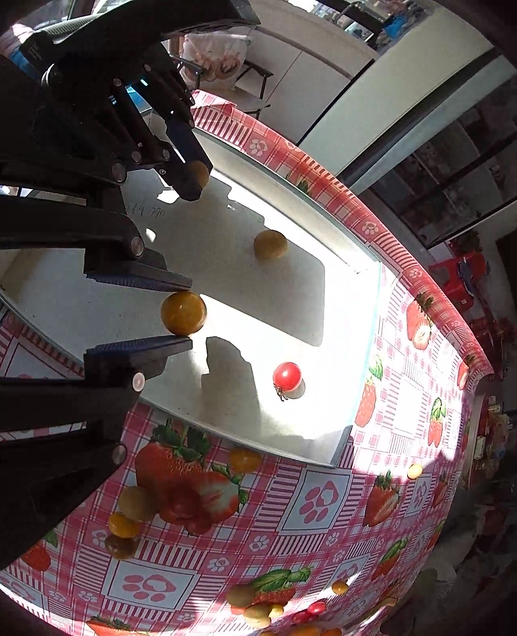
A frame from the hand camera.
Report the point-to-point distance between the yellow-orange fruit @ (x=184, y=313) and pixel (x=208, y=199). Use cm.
13.3

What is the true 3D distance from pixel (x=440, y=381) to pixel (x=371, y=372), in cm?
21.4

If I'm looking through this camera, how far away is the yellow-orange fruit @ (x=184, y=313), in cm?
10.7

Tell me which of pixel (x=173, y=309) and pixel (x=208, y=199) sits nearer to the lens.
pixel (x=173, y=309)

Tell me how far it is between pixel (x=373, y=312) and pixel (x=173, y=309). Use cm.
17.9

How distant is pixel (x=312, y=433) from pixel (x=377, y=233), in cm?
21.9

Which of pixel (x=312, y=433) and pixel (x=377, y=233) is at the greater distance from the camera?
pixel (x=377, y=233)

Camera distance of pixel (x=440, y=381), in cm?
30.3

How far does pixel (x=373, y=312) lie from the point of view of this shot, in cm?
20.4

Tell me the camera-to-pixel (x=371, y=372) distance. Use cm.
23.0

